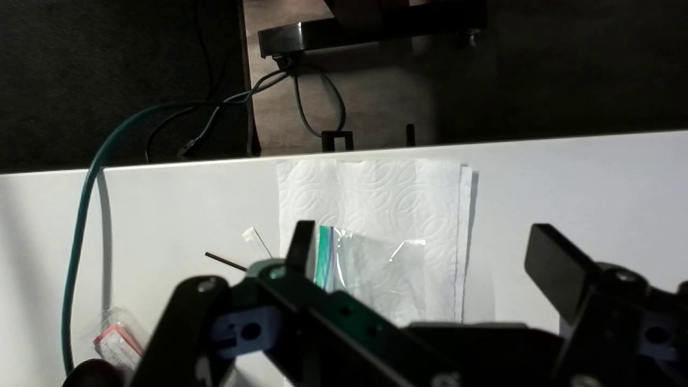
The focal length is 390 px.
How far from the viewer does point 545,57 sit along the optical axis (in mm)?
1049

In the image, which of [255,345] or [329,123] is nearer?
[255,345]

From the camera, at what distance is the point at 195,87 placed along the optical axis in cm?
135.9

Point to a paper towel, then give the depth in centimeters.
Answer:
(376,199), 38.4 centimeters

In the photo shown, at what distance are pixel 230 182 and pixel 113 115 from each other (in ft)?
4.206

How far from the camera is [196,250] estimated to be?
0.426m

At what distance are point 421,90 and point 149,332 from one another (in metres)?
0.911

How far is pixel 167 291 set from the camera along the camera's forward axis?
43.9 centimetres

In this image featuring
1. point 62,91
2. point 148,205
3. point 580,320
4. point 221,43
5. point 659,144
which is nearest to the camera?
point 580,320

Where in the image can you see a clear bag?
(376,268)

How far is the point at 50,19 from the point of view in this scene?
1402mm

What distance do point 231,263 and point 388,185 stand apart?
0.616 ft

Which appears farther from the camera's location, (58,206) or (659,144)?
(58,206)

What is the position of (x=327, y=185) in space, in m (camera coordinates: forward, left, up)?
(0.390, 0.019, 0.009)

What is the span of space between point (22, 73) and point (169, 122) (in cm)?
62.4

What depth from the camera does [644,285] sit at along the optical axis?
0.112 meters

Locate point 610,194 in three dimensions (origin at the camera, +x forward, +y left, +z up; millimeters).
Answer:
(357, -239, 0)

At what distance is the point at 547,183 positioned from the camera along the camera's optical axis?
363mm

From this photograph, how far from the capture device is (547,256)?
0.144 metres
